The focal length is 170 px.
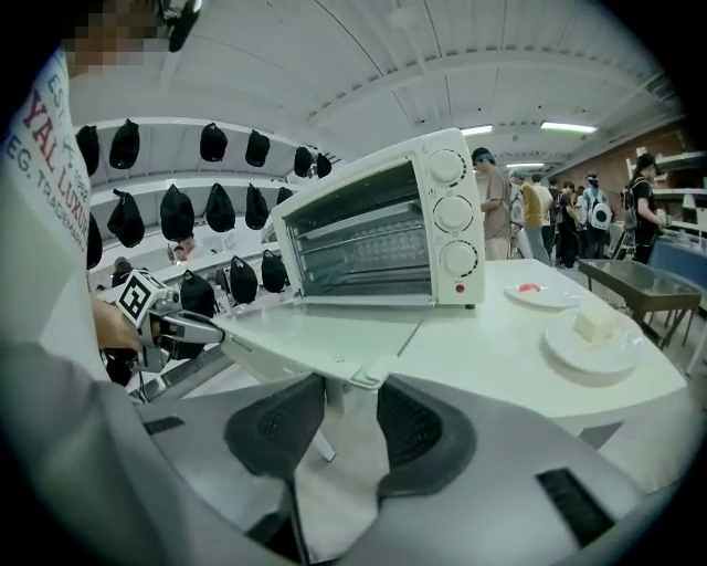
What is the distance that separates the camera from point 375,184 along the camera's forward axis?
25.9 centimetres

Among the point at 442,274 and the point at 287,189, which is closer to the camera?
the point at 442,274

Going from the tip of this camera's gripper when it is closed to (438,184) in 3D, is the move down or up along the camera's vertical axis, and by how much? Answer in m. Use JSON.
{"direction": "up", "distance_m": 0.192}

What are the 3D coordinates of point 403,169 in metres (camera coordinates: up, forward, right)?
(0.181, 0.218, 0.077)

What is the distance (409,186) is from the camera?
0.807ft

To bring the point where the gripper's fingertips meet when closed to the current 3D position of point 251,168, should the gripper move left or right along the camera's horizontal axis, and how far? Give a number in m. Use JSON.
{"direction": "left", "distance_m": 0.956}

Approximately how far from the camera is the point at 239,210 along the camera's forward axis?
117.2cm

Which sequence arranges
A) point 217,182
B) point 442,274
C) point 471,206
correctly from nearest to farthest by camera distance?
point 471,206 → point 442,274 → point 217,182

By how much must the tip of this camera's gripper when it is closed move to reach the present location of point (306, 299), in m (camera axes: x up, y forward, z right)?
(0.027, 0.289, -0.107)

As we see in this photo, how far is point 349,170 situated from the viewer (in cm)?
24.6

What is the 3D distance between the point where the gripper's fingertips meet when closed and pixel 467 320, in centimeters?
18.4

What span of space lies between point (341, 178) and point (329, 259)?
0.275m

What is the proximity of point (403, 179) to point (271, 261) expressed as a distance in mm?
894

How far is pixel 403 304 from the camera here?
24.8cm

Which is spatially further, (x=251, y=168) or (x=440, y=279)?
(x=251, y=168)

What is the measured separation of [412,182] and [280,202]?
105.9 centimetres

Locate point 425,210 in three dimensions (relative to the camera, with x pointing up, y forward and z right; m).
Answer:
(0.109, 0.212, 0.102)

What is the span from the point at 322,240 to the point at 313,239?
0.035 meters

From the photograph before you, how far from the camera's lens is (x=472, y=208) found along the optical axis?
177mm

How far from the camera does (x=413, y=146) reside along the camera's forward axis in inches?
7.27

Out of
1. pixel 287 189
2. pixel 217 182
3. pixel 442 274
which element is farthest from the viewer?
pixel 287 189

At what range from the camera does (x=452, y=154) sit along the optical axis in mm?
161

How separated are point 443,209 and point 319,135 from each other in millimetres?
3044

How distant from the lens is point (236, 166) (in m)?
1.107

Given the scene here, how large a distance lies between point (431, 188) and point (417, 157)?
0.165 feet

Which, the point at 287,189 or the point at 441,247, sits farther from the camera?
the point at 287,189

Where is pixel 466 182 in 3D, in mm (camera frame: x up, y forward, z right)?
(135, 169, 145)
